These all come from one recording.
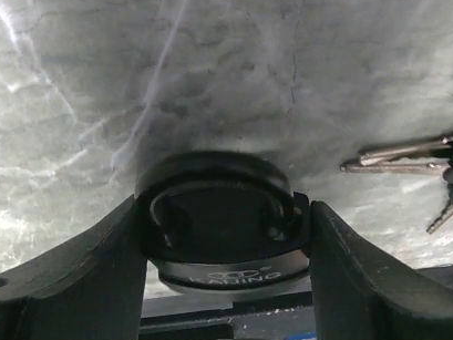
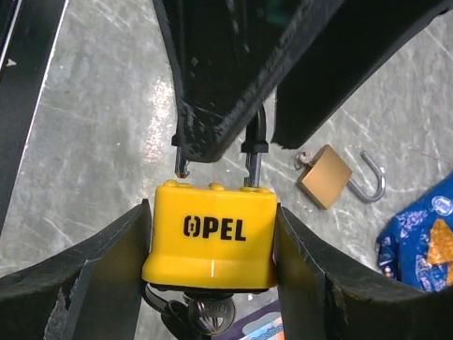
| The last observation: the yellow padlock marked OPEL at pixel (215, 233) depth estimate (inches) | 5.0 |
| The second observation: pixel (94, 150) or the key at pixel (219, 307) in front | key at pixel (219, 307) |
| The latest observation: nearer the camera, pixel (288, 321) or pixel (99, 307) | pixel (99, 307) |
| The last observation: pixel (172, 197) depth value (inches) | 5.0 |
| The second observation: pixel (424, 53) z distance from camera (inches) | 23.0 |
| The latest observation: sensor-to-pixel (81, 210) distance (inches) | 13.8 |
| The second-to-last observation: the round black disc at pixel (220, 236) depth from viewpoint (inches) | 5.5 |
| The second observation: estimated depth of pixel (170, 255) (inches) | 5.0 |
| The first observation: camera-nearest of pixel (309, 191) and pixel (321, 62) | pixel (321, 62) |
